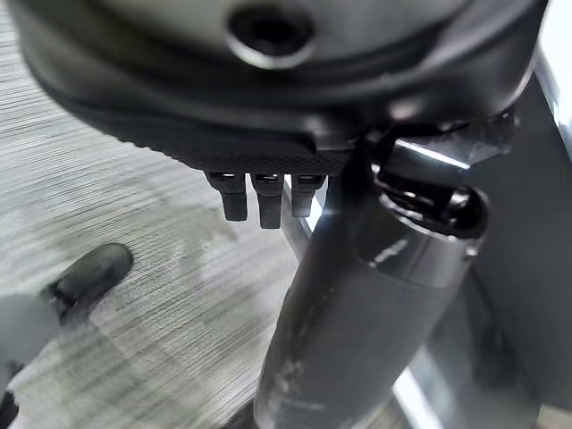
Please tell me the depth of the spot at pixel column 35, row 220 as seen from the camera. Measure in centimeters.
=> 46.3
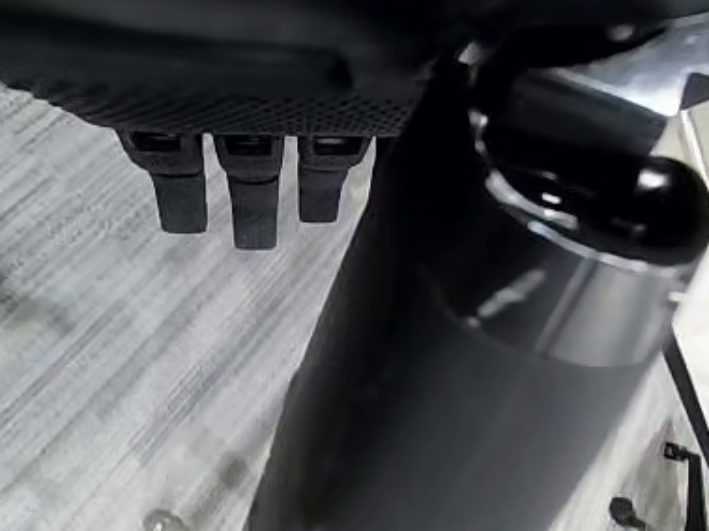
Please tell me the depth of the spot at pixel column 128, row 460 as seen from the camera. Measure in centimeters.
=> 64.1
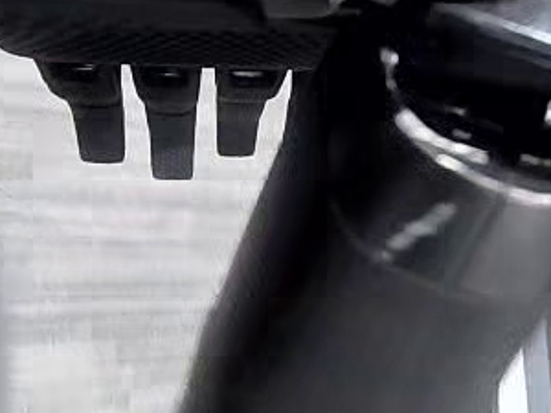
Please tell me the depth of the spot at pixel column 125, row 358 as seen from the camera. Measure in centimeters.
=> 63.5
